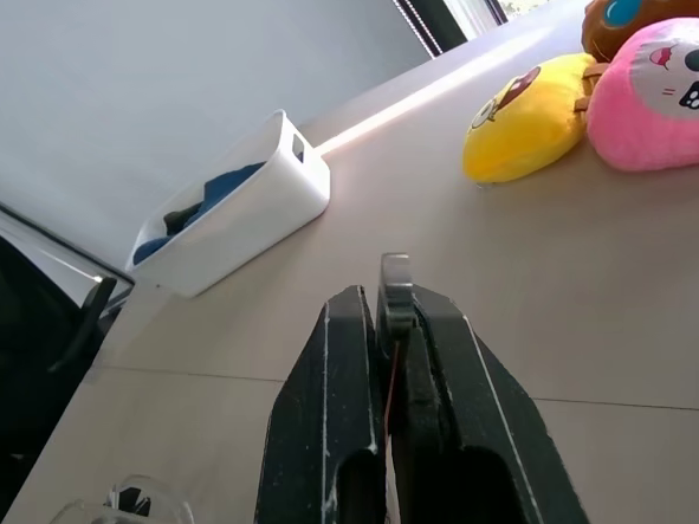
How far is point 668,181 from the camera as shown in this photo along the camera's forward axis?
24.7 cm

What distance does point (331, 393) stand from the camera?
6.3 cm

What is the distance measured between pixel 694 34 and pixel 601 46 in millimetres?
67

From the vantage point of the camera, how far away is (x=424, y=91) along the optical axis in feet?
1.695

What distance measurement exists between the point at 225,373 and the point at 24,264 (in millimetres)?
866

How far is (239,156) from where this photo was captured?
57.7 centimetres

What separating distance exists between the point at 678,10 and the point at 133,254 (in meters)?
0.552

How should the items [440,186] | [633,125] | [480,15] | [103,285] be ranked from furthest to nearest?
[103,285] → [480,15] → [440,186] → [633,125]

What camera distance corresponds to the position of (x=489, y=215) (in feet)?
1.059

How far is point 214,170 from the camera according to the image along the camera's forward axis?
597mm

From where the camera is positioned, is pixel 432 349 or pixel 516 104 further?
pixel 516 104

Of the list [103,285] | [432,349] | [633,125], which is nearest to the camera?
[432,349]

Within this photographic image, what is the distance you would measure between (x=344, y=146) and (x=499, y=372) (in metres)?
0.522

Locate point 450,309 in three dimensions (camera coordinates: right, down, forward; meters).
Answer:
(0.017, 0.008, 0.080)

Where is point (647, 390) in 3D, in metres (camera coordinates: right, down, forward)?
(0.125, 0.054, 0.197)

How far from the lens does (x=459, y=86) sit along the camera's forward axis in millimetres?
466

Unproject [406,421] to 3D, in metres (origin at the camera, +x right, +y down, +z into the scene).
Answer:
(0.008, 0.021, 0.063)

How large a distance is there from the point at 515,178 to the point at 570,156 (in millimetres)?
36

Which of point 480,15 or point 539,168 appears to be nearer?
point 539,168

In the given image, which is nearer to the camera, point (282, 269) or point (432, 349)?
point (432, 349)

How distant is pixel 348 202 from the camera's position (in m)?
0.473

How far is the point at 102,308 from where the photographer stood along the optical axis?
1028 mm

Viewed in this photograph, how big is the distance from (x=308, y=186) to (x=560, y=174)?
259 millimetres
